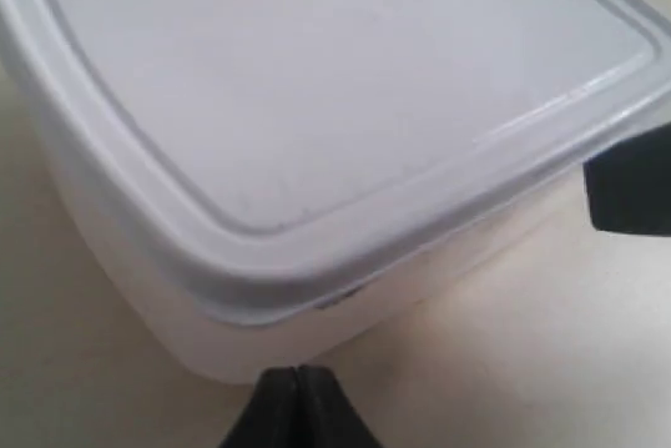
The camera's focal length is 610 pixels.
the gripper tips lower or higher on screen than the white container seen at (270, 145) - Lower
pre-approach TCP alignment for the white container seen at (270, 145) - Left: 0.2 inches and up: 1.8 inches
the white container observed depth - 5.2 inches
